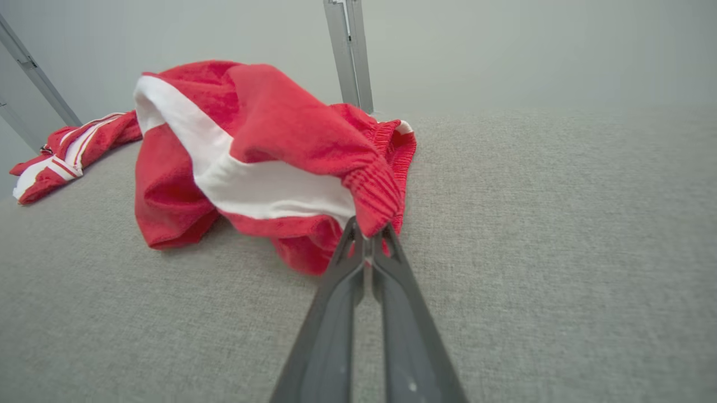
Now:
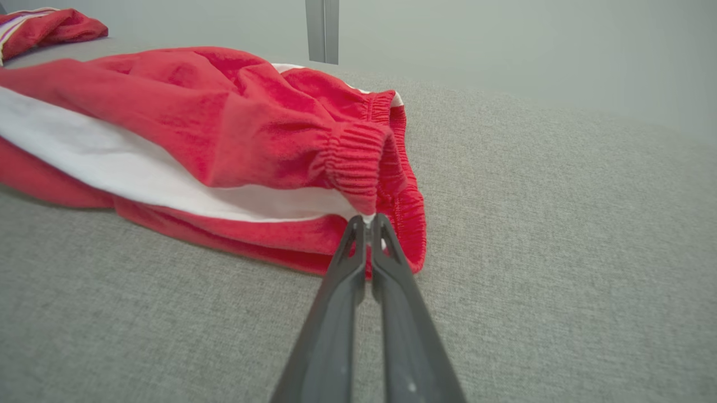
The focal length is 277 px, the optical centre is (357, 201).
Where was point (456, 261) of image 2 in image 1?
[620, 344]
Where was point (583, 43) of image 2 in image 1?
[634, 34]
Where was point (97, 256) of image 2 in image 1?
[206, 387]
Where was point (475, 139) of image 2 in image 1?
[574, 173]
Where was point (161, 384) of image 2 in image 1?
out of view
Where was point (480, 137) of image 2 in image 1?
[578, 169]
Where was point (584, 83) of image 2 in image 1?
[644, 74]
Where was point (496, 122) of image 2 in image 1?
[586, 147]
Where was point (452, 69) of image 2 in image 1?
[492, 89]
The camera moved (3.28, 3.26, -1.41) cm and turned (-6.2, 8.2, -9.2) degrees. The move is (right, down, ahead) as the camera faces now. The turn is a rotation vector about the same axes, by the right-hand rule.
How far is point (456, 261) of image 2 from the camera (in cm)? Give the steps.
Same point in image 1: (620, 344)
Lens distortion: too large to triangulate
Depth by eye ≈ 15.2 cm
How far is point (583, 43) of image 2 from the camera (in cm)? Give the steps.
Same point in image 1: (634, 34)
Lens distortion: too large to triangulate
Depth by eye ≈ 50.6 cm
